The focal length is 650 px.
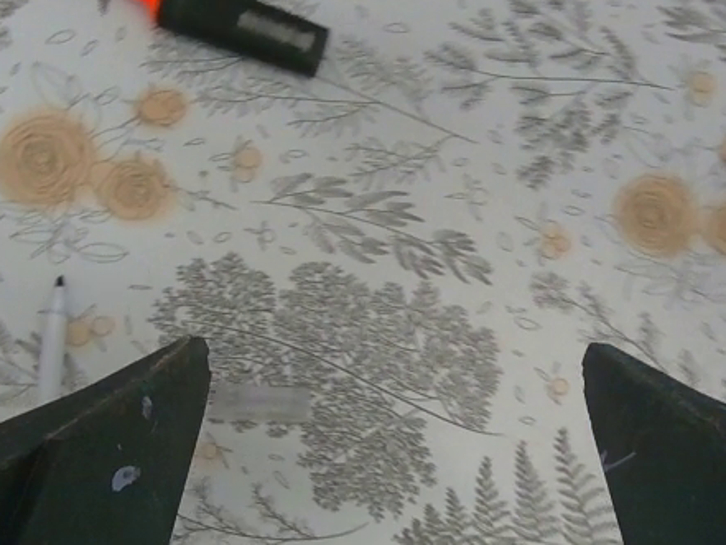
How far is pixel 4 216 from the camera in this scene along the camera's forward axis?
0.950 ft

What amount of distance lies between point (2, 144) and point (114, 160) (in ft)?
0.161

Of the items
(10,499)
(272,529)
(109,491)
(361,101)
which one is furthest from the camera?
(361,101)

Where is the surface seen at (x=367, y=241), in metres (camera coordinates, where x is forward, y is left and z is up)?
(0.292, -0.003, 0.014)

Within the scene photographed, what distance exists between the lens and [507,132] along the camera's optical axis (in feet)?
0.981

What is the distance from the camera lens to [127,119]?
0.969 feet

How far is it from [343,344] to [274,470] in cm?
6.1

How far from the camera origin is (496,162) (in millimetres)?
297

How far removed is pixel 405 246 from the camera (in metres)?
0.292

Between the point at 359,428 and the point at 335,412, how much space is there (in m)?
0.013

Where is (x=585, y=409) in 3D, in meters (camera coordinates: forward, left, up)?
(0.286, -0.101, -0.062)

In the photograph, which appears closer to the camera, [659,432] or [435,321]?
[659,432]

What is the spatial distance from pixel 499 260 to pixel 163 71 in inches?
6.89

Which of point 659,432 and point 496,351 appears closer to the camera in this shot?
point 659,432

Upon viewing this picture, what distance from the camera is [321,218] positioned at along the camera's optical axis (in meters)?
0.293

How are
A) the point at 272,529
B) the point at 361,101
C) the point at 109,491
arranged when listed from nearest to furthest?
the point at 109,491, the point at 272,529, the point at 361,101

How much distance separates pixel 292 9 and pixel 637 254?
0.648 feet

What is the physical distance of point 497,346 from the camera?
288mm

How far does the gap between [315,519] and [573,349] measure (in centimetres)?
13.7

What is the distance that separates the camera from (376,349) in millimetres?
287

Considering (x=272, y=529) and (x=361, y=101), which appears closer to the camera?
(x=272, y=529)

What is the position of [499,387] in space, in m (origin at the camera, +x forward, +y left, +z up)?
(0.286, -0.062, -0.052)

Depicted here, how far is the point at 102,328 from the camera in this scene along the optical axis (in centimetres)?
28.5
